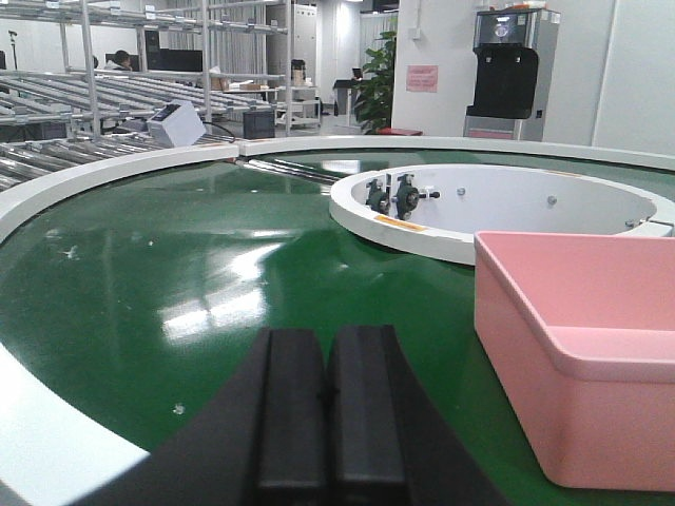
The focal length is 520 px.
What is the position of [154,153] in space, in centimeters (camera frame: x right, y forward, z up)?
(-39.9, 122.5, 18.0)

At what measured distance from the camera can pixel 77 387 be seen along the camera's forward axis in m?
0.407

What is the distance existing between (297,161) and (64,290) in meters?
0.852

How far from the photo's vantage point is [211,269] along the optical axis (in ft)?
2.113

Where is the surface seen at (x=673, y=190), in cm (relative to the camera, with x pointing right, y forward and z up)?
(77.8, 117.5, 8.9)

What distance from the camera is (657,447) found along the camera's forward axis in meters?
0.301

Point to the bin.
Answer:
[580, 349]

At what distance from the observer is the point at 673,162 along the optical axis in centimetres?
139.8

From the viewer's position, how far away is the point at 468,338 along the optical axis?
505 millimetres

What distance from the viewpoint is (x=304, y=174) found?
1216 millimetres

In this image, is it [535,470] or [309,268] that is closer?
[535,470]

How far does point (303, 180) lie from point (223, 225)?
1.155 ft

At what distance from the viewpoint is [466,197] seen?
47.22 inches

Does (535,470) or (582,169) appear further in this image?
(582,169)

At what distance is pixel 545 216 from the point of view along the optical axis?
115.2cm

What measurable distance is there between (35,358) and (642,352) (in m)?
0.538

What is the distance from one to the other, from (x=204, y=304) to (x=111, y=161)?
0.684m

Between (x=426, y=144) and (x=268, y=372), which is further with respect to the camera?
(x=426, y=144)
